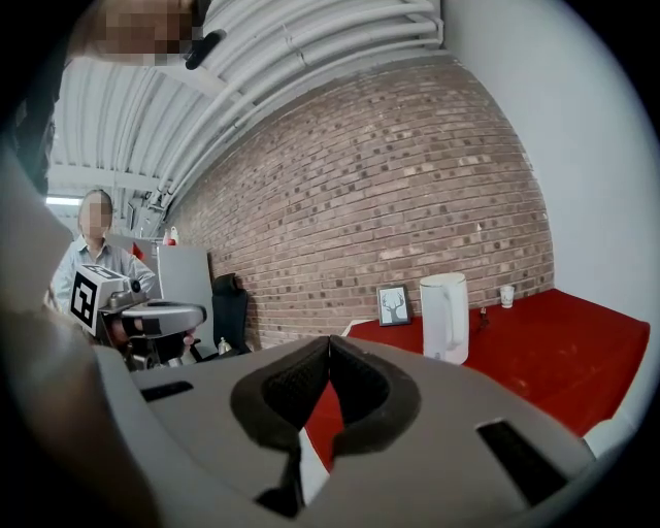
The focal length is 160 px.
- I need to know: is the kettle at [444, 317] over 0.7 m from the camera? Write 1 for yes and 0 for no.
- 0
- What's the as-the-crow-flies distance from point [222, 131] to the kettle at [444, 317] (metres)?
- 2.05 m
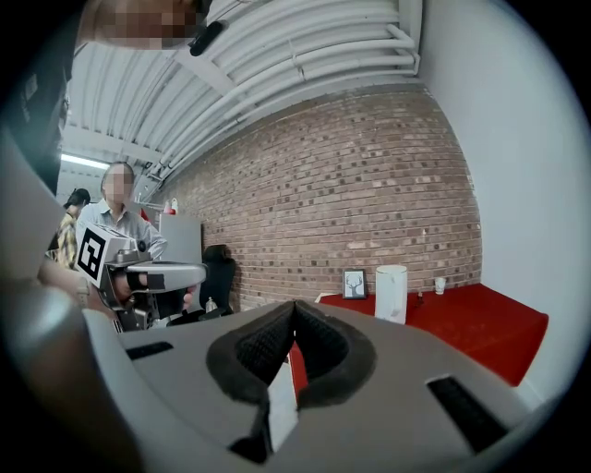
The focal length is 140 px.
- I need to know: is point [290, 177] over 0.5 m from the camera? Write 1 for yes and 0 for no.
- 1
- What's the as-the-crow-flies distance from the brick wall at [369, 194] to point [207, 212] (metres)?
- 1.72 m
